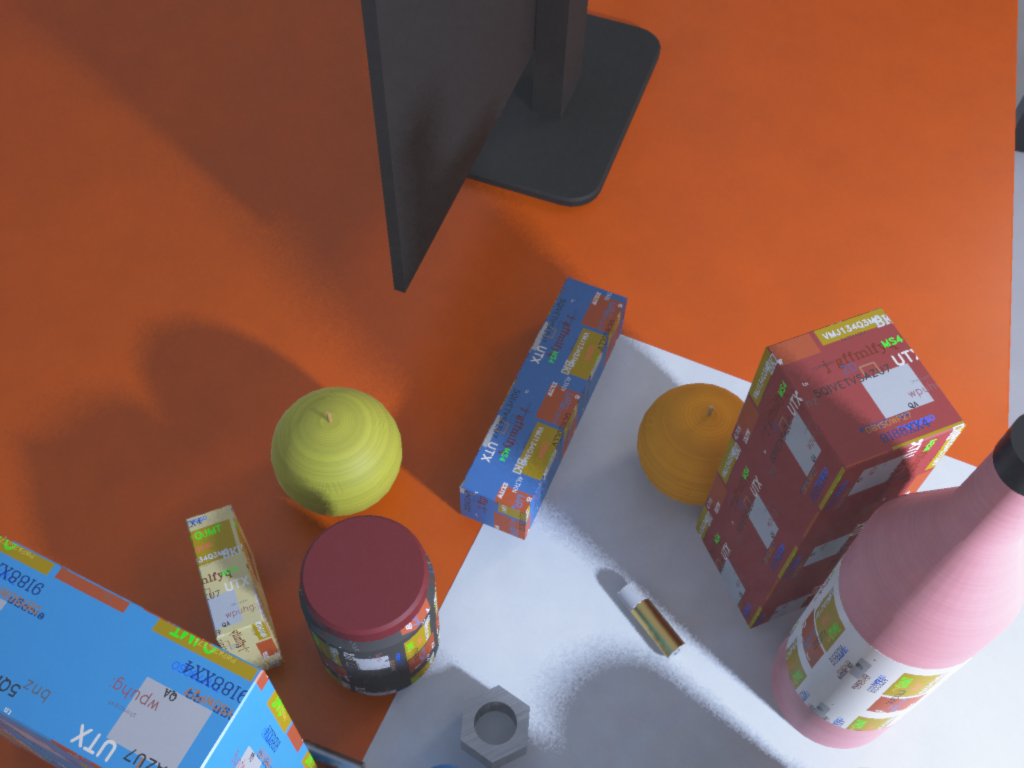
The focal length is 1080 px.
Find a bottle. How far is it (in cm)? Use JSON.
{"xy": [908, 604], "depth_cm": 48.1}
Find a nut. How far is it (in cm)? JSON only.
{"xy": [490, 704], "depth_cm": 63.4}
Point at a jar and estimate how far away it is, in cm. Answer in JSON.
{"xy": [371, 604], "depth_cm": 57.1}
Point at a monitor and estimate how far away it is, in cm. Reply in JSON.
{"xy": [466, 87], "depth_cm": 71.3}
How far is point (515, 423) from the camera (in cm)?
70.7
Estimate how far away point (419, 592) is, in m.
0.575
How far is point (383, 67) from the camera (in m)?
0.563
